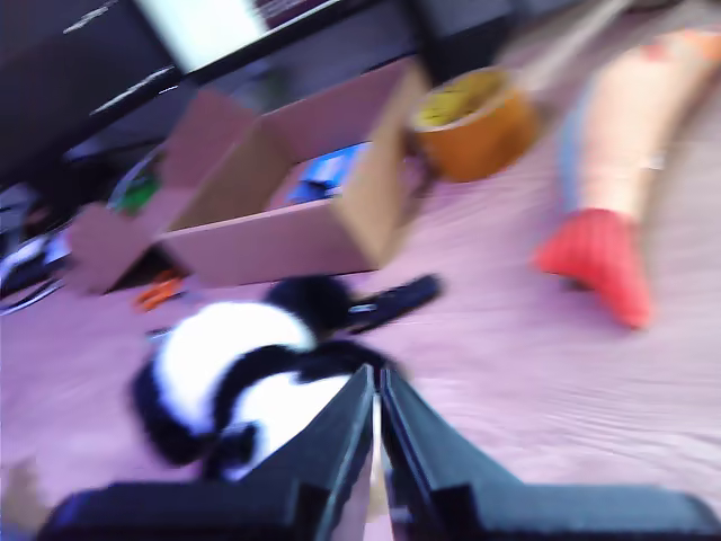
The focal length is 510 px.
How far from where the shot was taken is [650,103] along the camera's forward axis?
11.71 inches

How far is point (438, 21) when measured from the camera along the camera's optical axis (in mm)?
626

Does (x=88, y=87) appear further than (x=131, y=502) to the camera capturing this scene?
Yes

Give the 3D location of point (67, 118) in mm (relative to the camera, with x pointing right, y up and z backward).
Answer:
(-400, 202, -687)

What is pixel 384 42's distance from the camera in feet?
2.194

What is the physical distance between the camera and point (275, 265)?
1.395 ft

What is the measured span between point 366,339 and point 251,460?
0.105 meters

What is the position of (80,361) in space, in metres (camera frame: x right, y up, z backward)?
(-0.285, -0.090, -0.513)

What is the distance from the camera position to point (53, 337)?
0.590 m

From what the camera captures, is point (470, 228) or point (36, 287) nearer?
point (470, 228)

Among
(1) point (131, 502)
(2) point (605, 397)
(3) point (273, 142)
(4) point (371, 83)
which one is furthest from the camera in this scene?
(3) point (273, 142)

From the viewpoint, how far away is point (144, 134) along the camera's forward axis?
905 mm

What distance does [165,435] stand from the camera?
1.035 feet

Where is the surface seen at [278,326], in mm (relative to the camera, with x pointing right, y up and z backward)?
(-52, -33, -302)

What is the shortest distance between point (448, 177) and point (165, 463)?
0.968ft

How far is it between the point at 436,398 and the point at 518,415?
0.149 feet

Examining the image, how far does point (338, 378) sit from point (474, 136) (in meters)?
0.213

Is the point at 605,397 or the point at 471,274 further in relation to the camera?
the point at 471,274

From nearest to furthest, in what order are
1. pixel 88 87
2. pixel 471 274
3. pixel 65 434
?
1. pixel 471 274
2. pixel 65 434
3. pixel 88 87

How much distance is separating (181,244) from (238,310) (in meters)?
0.164

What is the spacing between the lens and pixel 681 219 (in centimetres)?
27.9

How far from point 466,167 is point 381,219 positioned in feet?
0.256

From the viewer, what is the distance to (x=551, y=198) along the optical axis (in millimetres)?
343
